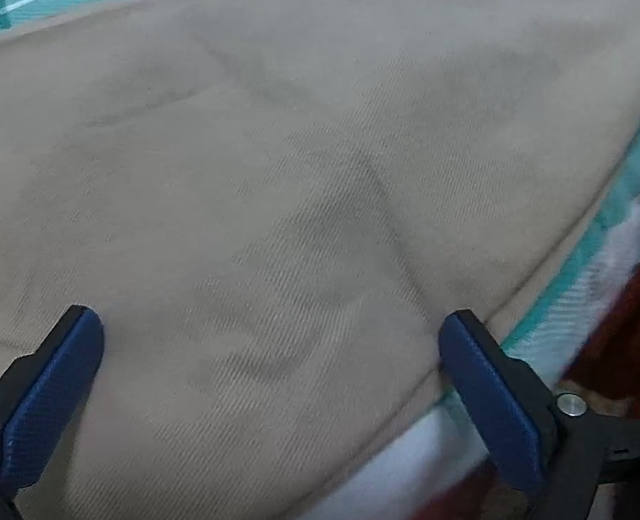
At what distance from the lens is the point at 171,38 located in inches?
5.68

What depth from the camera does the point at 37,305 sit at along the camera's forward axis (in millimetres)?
109

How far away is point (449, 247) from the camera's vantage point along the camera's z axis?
134mm

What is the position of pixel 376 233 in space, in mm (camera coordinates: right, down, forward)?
(17, -8, 131)

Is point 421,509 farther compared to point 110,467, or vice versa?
point 421,509

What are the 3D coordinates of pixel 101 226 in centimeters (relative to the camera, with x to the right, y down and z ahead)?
(-6.6, -0.9, 11.8)

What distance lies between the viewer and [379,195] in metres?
0.134

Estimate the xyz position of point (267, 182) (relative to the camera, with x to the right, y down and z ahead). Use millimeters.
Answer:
(-16, -24, 130)

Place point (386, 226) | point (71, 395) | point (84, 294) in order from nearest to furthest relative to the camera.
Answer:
point (71, 395)
point (84, 294)
point (386, 226)

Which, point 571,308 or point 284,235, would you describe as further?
point 571,308

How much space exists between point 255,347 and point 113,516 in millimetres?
63

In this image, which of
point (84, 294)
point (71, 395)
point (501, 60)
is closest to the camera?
point (71, 395)

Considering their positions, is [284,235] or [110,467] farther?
[284,235]

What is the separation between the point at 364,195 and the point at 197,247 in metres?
0.053

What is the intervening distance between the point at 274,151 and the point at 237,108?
22 millimetres

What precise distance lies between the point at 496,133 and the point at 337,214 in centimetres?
7.5

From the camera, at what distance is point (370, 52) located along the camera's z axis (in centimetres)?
15.3

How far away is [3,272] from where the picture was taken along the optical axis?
0.110 meters

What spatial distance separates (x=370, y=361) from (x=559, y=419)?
0.058 m

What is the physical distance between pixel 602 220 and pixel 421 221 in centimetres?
9.4

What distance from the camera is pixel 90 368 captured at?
0.100 metres

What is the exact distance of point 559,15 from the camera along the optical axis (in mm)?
185

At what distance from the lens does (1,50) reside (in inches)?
5.31
